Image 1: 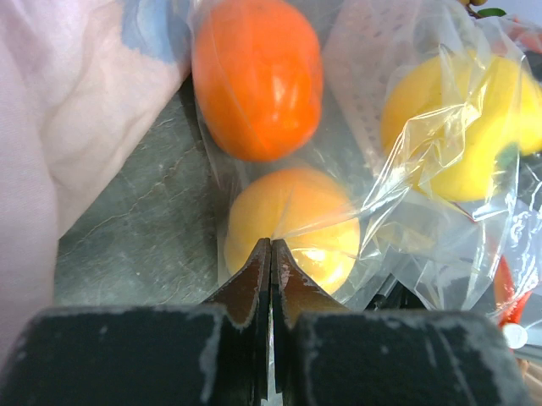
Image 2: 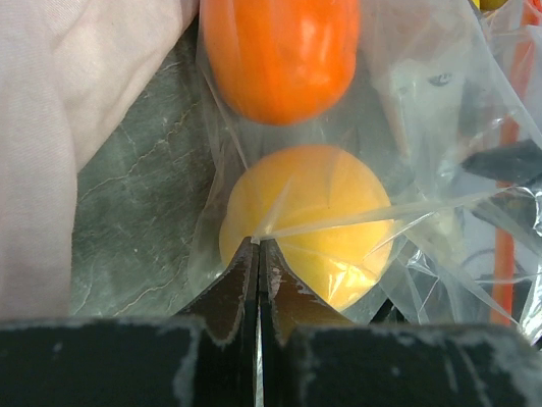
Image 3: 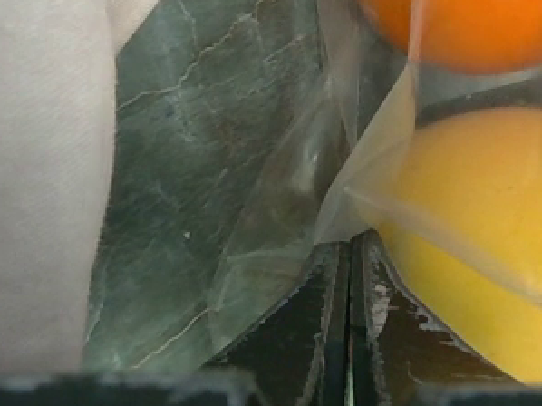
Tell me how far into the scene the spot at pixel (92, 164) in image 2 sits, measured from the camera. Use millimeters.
141

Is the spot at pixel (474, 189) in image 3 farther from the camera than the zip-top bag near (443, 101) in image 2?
Nope

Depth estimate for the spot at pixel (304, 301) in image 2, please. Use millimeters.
87

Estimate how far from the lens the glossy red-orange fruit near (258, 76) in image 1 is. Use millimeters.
150

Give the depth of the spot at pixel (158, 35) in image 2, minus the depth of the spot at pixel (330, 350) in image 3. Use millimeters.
60

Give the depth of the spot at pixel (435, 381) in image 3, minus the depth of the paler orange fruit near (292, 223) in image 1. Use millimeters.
-85

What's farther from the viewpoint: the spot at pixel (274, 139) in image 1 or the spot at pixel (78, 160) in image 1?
spot at pixel (274, 139) in image 1

